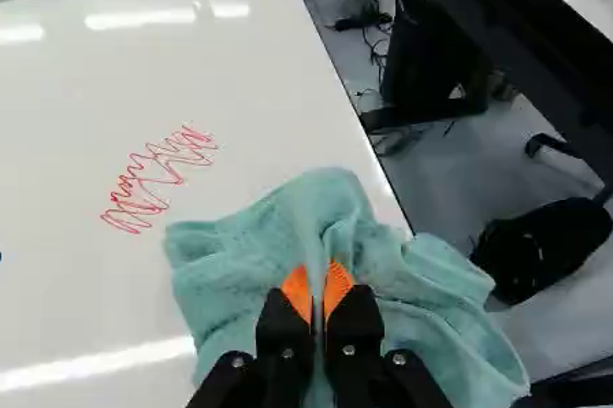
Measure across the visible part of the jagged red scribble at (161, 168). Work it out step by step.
True size ≈ 11.5 cm
Edge pixels: (108, 224), (198, 130)
Size in the image = √((198 − 108)² + (224 − 130)²) = 130 px
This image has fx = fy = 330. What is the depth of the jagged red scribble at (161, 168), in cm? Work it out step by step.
Distance from the camera = focal length × true size / size in the image = 330 × 11.5 / 130 = 29.2 cm
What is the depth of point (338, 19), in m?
1.82
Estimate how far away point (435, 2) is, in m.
0.81
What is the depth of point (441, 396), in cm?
10.9
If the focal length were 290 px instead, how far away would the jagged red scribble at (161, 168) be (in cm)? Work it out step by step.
Distance from the camera = focal length × true size / size in the image = 290 × 11.5 / 130 = 25.7 cm
